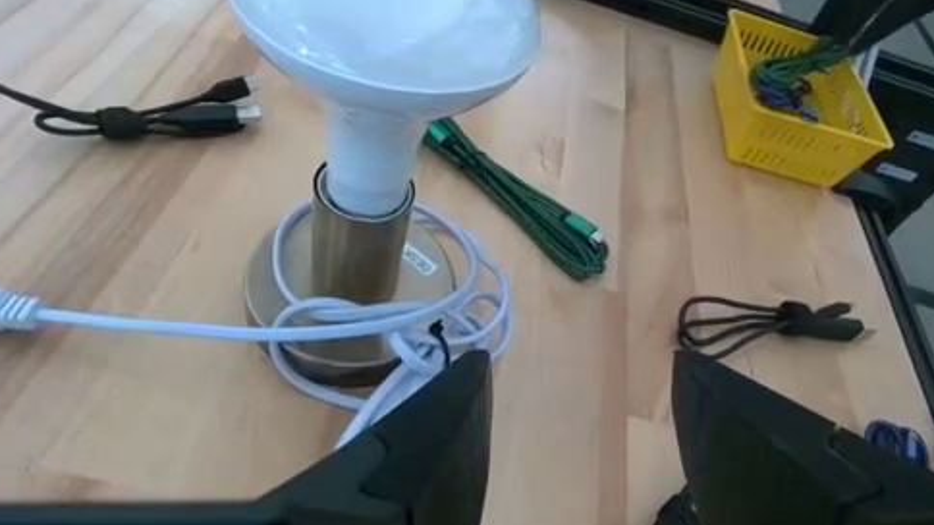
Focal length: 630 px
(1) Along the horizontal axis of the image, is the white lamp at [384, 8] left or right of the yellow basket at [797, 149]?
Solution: Left.
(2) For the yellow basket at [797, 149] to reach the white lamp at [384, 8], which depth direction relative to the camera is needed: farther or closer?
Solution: Closer.
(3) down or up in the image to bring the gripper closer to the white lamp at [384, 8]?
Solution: Up.
